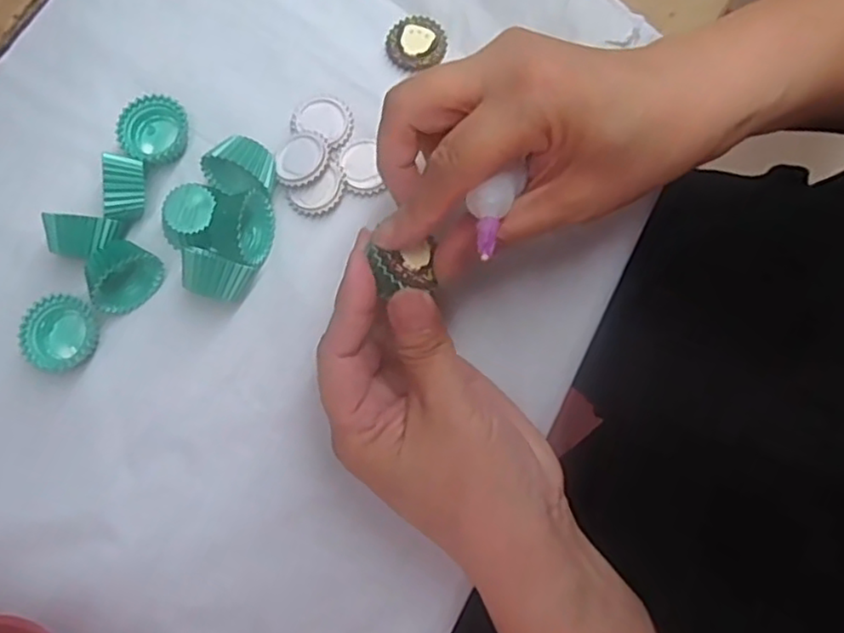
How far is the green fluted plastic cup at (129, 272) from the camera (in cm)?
30.2
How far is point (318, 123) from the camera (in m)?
0.322
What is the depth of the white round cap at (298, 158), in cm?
31.6
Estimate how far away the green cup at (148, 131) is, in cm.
32.3
